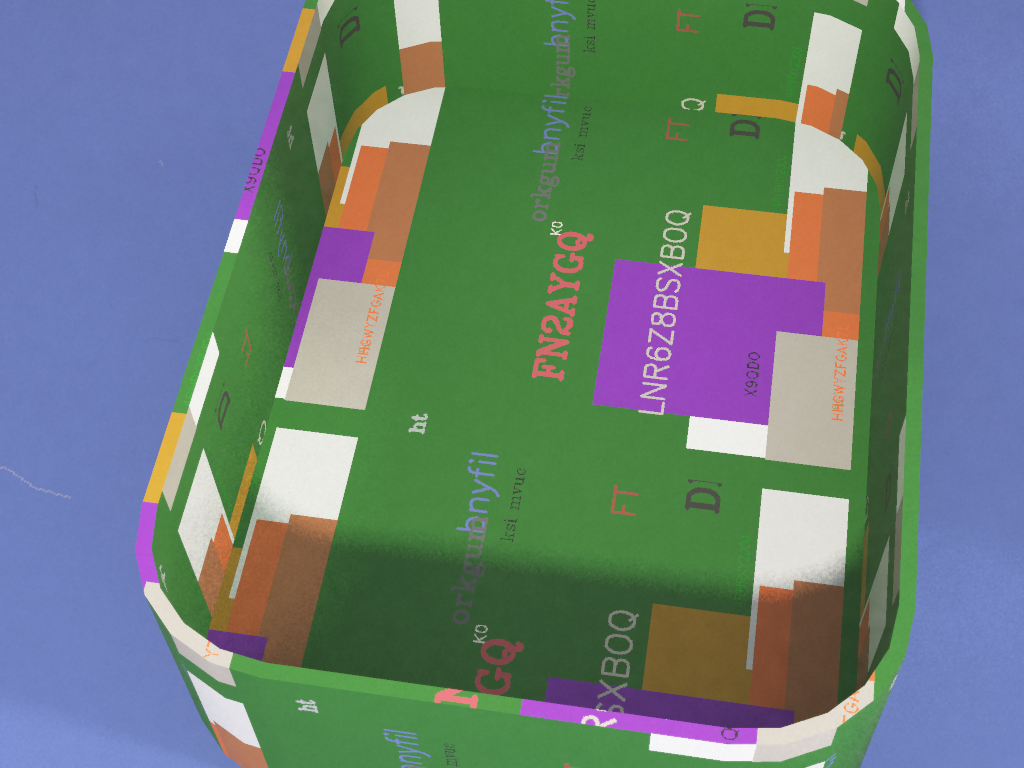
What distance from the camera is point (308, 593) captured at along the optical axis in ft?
1.11

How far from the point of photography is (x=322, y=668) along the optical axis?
330 mm

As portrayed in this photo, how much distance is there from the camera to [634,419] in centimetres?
36.1

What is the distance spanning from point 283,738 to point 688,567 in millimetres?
92

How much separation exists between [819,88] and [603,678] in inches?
6.06

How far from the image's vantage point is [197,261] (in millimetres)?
391

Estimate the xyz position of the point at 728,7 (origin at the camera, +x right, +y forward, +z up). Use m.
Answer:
(0.049, 0.381, 0.085)

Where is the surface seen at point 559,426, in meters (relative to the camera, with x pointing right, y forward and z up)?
(0.010, 0.360, -0.009)

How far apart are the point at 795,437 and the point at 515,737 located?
110 millimetres

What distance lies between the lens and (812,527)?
0.34 m

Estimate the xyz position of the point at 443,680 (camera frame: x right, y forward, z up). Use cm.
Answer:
(-1.3, 32.8, -5.8)

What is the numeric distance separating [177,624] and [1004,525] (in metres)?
0.17

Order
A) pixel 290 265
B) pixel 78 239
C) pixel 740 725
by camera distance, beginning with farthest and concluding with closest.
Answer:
pixel 78 239 → pixel 290 265 → pixel 740 725

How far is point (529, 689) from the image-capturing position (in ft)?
1.07

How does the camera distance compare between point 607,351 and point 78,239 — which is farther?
point 78,239

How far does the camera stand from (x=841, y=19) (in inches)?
14.76

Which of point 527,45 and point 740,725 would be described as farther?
point 527,45

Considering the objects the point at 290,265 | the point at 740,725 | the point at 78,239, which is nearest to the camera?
the point at 740,725

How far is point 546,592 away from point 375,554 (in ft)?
0.12

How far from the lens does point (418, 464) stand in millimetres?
356

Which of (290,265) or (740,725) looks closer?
(740,725)

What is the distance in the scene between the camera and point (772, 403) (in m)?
0.36
